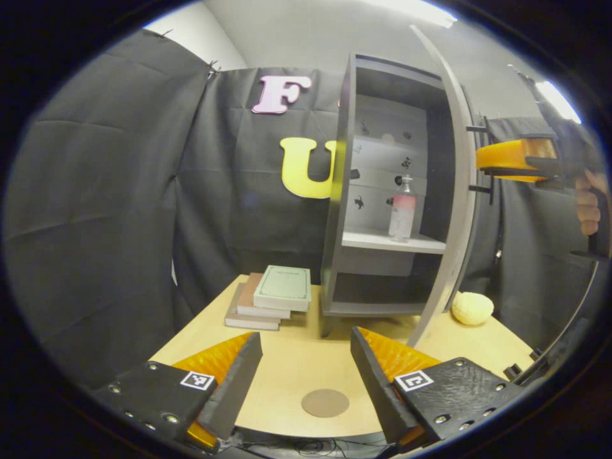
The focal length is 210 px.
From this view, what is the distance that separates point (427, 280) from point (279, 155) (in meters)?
0.829

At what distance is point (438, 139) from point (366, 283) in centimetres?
64.4

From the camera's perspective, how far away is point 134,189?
0.580m

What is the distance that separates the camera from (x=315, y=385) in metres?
0.333

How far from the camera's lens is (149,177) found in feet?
2.125

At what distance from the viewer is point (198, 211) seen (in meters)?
0.865

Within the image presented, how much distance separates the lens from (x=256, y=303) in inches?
21.60

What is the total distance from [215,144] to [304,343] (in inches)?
39.42

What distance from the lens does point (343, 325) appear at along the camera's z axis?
584 mm

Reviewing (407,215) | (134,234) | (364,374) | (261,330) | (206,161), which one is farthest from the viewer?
(206,161)

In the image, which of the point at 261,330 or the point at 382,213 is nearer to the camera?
the point at 261,330

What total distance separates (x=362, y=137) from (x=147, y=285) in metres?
1.095

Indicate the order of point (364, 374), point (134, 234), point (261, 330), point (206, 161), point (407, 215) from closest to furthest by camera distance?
point (364, 374)
point (407, 215)
point (261, 330)
point (134, 234)
point (206, 161)

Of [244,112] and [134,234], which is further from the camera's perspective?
[244,112]

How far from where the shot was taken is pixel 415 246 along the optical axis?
1.505 ft

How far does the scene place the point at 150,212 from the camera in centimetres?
67.5

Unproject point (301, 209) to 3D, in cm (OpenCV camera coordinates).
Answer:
(-2.1, -9.9, 87.4)

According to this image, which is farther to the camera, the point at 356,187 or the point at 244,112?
the point at 244,112

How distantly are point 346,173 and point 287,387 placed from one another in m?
0.551

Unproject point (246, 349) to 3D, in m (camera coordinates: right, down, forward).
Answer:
(-0.040, 0.092, 0.113)

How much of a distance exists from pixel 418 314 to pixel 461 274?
0.573 ft

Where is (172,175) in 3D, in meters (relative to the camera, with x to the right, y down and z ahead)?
(-0.621, -0.287, 0.781)

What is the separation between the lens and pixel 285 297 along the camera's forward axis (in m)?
0.561
